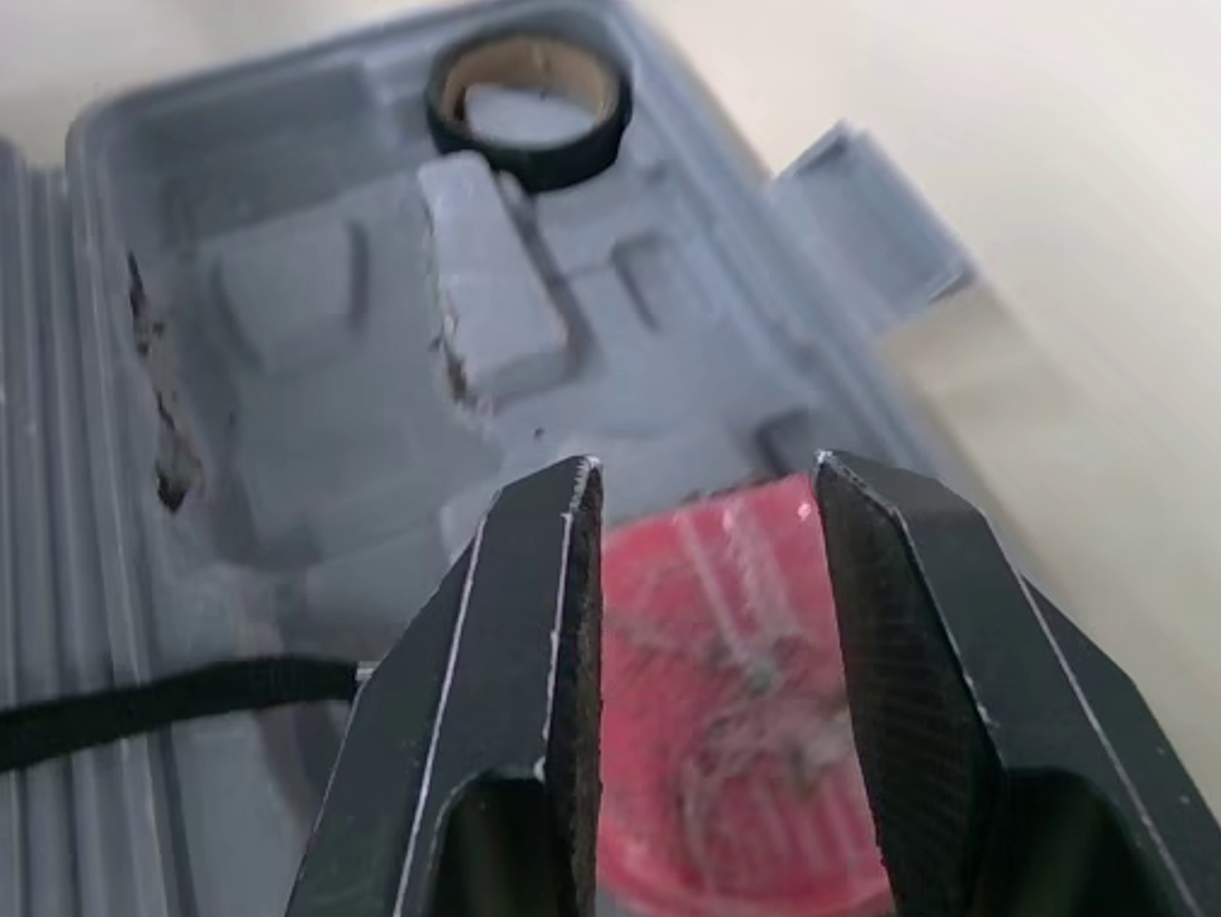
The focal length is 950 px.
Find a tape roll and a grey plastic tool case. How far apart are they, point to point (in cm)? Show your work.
Tape roll: at (553, 66), depth ≈ 19.8 cm
Grey plastic tool case: at (254, 406), depth ≈ 15.9 cm
Offset across the image ≈ 8.7 cm
Depth offset = 19.8 - 15.9 = 3.9 cm
Distance = √(offset across the image² + depth offset²) = √(8.7² + 3.9²) = 9.5 cm
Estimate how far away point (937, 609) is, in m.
0.066
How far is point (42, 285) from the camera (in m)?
0.169
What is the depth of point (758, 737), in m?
0.119
